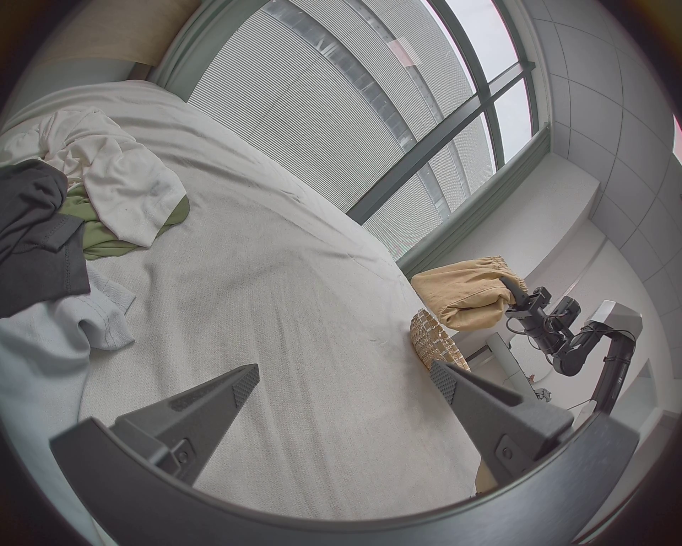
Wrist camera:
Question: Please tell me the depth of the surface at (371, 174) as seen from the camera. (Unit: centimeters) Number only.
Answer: 127.4

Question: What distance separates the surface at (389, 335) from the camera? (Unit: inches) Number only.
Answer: 17.2

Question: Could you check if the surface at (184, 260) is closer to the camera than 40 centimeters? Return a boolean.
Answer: true

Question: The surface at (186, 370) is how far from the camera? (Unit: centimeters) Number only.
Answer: 11.7

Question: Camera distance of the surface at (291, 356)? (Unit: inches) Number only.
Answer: 8.3

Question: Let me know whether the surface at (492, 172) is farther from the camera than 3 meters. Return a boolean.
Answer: false

